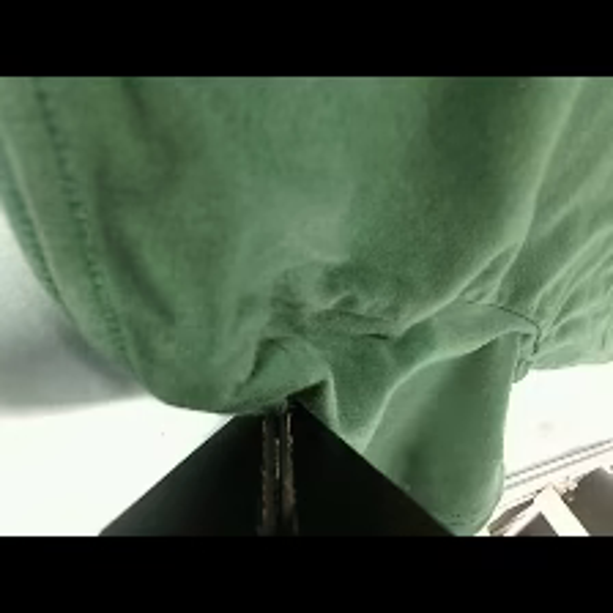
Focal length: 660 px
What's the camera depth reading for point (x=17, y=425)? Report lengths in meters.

0.122

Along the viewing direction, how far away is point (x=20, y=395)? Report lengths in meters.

0.117

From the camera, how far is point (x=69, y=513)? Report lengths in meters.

0.152

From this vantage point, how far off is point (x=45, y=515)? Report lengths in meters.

0.148

